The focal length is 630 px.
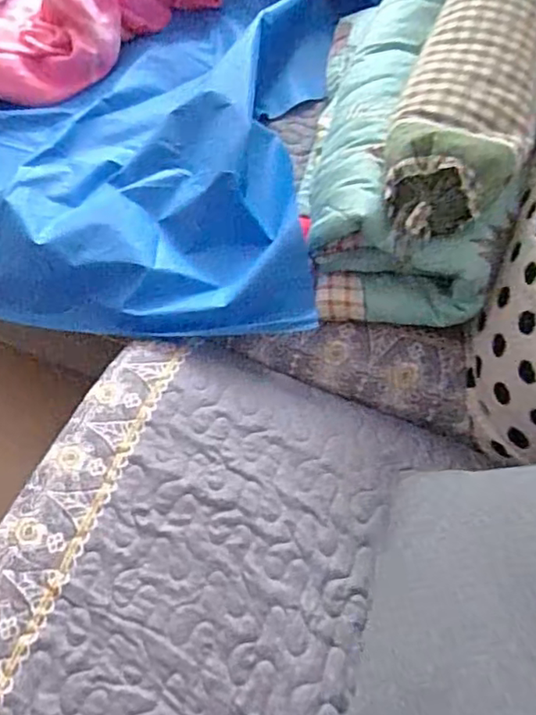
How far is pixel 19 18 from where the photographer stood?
1057 mm

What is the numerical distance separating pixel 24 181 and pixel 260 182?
1.066 feet

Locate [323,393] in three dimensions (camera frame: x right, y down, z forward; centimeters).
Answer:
(6.6, 4.2, 76.5)

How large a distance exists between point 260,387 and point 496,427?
0.263 metres

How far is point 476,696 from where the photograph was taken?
1.381 feet

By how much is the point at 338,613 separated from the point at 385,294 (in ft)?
1.154

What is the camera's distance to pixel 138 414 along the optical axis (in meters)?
0.716

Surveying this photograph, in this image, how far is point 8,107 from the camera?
3.104 ft

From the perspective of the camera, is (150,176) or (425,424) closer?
(425,424)

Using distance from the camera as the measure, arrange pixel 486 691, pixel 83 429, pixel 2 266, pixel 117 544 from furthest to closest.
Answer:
pixel 2 266, pixel 83 429, pixel 117 544, pixel 486 691

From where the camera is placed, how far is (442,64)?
27.76 inches

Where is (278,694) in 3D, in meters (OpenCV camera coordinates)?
(0.008, 0.299, 0.586)

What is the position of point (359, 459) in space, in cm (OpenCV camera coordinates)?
(9.8, 11.0, 70.3)

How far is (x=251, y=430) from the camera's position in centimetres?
71.2

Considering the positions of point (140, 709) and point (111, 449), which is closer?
point (140, 709)

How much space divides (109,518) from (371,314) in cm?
37.6

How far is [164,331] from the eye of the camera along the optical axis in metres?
0.771

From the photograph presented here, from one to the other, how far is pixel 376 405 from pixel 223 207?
31.8 cm

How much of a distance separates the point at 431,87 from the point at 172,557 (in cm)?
57.1

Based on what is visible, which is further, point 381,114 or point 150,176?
point 150,176

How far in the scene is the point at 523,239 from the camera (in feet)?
2.196

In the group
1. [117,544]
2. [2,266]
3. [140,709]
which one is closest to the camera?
[140,709]

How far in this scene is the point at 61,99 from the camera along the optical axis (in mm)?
950
